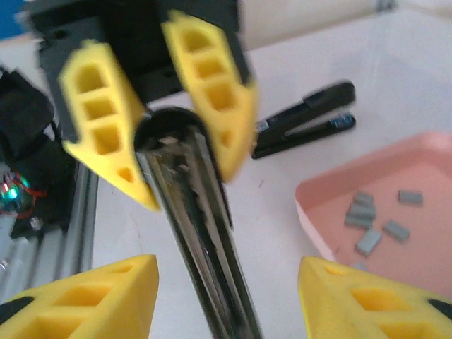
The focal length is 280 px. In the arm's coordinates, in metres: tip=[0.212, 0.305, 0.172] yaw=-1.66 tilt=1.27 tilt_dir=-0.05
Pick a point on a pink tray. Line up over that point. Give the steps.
Pink tray: pixel (318, 205)
Where the gripper would land: (235, 295)
Error right in the picture: about 0.078 m
Error up in the picture: about 0.139 m
Picture right, in the arm's axes = (cos(yaw), sin(yaw)) = (cos(-1.66), sin(-1.66)) = (-0.089, -0.996)
Picture up, in the arm's axes = (-sin(yaw), cos(yaw)) = (0.996, -0.089)
Move = error right * picture right + error up * picture up = 0.078 * (-0.089, -0.996) + 0.139 * (0.996, -0.089) = (0.132, -0.090) m
Goal = tip + move = (0.212, 0.305) + (0.132, -0.090) = (0.344, 0.215) m
Distance to move = sqrt(0.132^2 + (-0.090)^2) = 0.160 m
Lined up before the move (within 0.02 m)? 0.160 >= 0.02, so no
